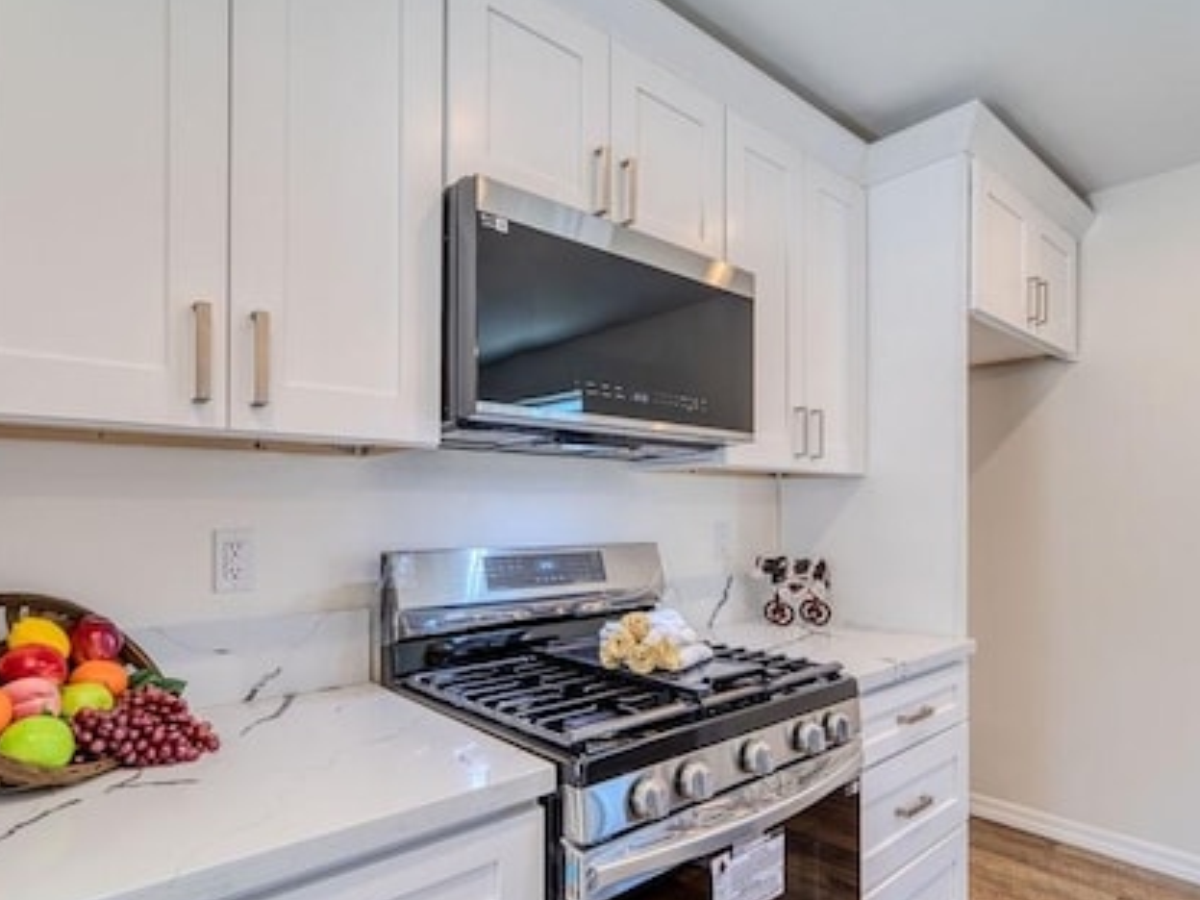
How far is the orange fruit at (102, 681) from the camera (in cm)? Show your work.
Endpoints: (68, 677), (130, 681)
Real size ≈ 9.4 cm
Apparent size = sqrt((130 - 68)^2 + (681 - 677)^2) = 62 px
Focal length ≈ 740 px
Distance = focal length * real size / apparent size = 740 * 9.4 / 62 = 112.2 cm
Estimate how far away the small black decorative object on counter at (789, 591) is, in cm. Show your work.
Endpoints: (756, 571), (829, 571)
Real size ≈ 23.2 cm
Apparent size = 829 - 756 = 73 px
Distance = focal length * real size / apparent size = 740 * 23.2 / 73 = 235.2 cm
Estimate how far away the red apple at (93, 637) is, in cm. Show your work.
Endpoints: (69, 637), (124, 637)
Real size ≈ 8.7 cm
Apparent size = 124 - 69 = 55 px
Distance = focal length * real size / apparent size = 740 * 8.7 / 55 = 117.1 cm
